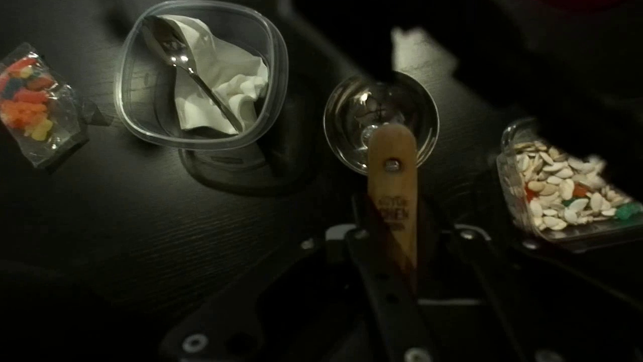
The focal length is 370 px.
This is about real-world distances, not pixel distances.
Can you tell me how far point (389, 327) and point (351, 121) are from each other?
345 mm

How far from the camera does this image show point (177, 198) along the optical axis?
0.438 metres

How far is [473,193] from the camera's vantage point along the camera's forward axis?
440mm

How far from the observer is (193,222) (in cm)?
43.4

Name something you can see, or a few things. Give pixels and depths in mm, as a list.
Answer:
- candy bag (30, 105): 438 mm
- wooden spoon (394, 183): 150 mm

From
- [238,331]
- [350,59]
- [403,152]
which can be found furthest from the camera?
[350,59]

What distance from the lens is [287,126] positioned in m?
0.453

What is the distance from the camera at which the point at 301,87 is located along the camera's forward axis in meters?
0.462

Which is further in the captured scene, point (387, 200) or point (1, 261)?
point (1, 261)

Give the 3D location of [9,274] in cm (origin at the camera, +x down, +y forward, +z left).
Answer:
(10.5, 42.1, 35.9)

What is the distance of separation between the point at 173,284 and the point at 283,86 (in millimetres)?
256

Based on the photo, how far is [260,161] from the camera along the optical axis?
446 millimetres

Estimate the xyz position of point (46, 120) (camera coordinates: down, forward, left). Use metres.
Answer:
(-0.073, 0.439, 0.330)

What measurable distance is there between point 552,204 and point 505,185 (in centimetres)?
5.1

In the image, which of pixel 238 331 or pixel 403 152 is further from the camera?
pixel 403 152

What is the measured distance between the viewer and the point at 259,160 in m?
0.446

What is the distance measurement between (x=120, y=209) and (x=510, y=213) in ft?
1.504

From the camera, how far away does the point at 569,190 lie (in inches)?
16.06
